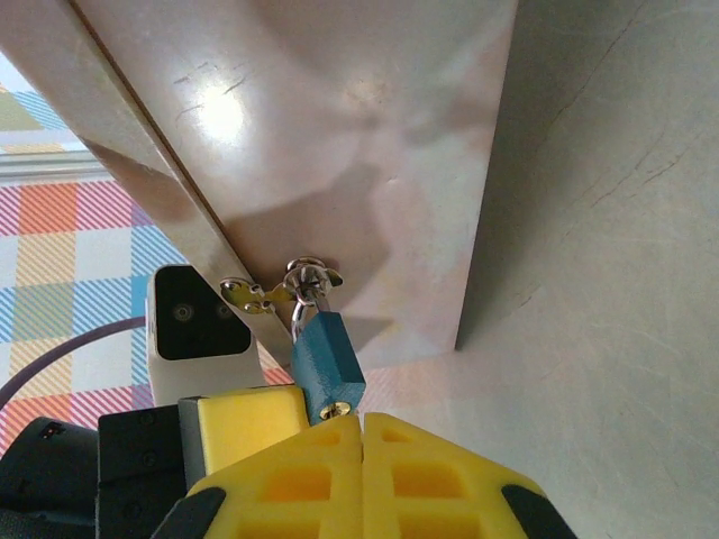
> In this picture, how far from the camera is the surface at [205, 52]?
2.9 in
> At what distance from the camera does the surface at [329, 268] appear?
5.3 in
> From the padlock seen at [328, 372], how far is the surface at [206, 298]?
4.1 in
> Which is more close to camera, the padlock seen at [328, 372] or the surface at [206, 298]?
the padlock seen at [328, 372]
